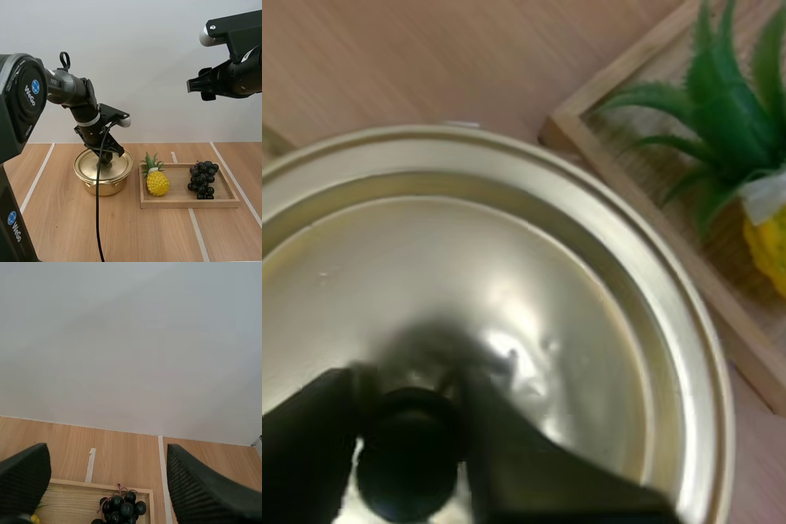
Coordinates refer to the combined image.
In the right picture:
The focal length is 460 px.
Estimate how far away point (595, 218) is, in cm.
12.6
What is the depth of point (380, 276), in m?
0.132
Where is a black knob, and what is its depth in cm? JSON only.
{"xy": [408, 461], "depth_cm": 11.0}
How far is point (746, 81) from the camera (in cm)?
14.9
